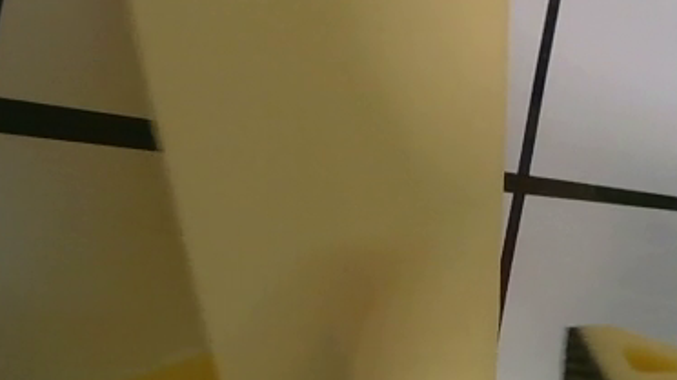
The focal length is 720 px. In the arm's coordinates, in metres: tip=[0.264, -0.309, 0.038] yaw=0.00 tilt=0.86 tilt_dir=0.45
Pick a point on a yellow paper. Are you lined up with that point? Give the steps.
Yellow paper: pixel (323, 46)
Where the gripper would land if lowered vertically: (313, 293)
Offset right in the picture ≈ -0.001 m
Offset up in the picture ≈ 0.039 m
Picture right, in the arm's axes = (cos(yaw), sin(yaw)) = (cos(0.00), sin(0.00)) = (1.000, 0.000)
Picture up, in the arm's axes = (-sin(yaw), cos(yaw)) = (0.000, 1.000)
Move = offset right × picture right + offset up × picture up = -0.001 × (1.000, 0.000) + 0.039 × (0.000, 1.000) = (-0.001, 0.039) m
Target = tip + move = (0.264, -0.309) + (-0.001, 0.039) = (0.263, -0.270) m
Distance to move = √((-0.001)² + 0.039²) = 0.039 m
Lined up (within 0.02 m)? 0.039 ≥ 0.02, so no
